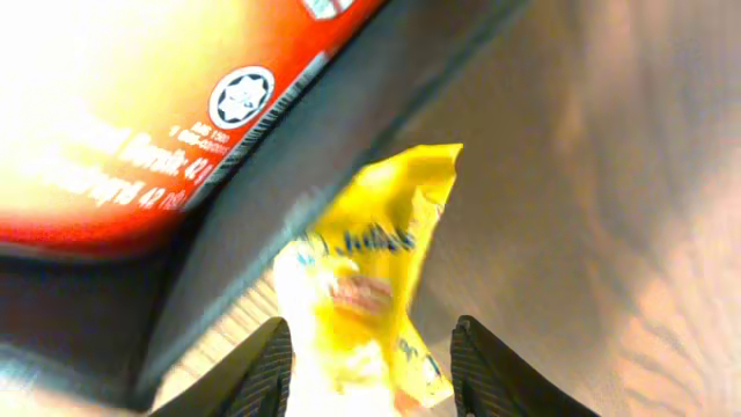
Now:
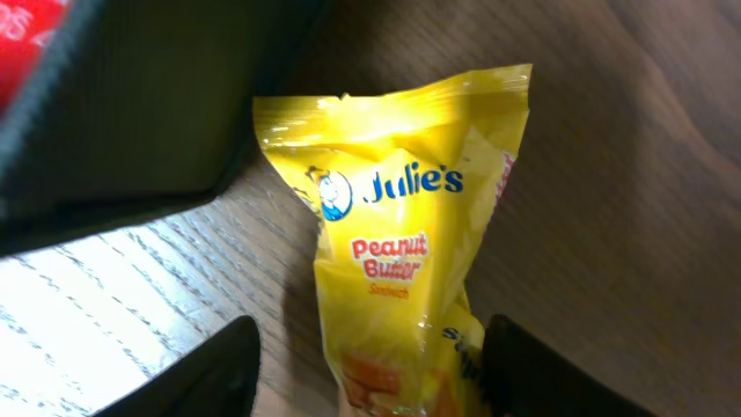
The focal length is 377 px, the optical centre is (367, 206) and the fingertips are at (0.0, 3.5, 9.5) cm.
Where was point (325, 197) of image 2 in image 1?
[303, 250]
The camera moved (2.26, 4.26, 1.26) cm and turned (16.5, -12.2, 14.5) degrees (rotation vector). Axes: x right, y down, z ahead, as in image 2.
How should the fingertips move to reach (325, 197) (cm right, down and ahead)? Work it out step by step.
Same point in image 1: (303, 250)
Lens distortion: small
Corrected for the turn = (303, 250) rotated by (-16.5, 12.2, -14.5) degrees = (410, 371)
Shift in y = 371 - 197 = 174 px
Pixels from centre = 371 - 206 = 165 px
Depth = (focal length * move down - pixels from centre * move ahead) / shift = (377 * 4.26 - 165 * 1.26) / 174 = (1606.02 - 207.9) / 174 = 1398.12 / 174 = 8.0 cm
Right of the camera = (x - centre x) * depth / focal length = (325 - 367) * 8.0 / 377 = -0.9 cm
Down from the camera = (y - centre y) * depth / focal length = (197 - 206) * 8.0 / 377 = -0.2 cm
Offset = (right, down, depth) - fingertips = (-0.9, -0.2, 8.0) - (0.0, 3.5, 9.5) = (-0.9, -3.7, -1.5) cm
Would the fingertips close on that exact spot? no
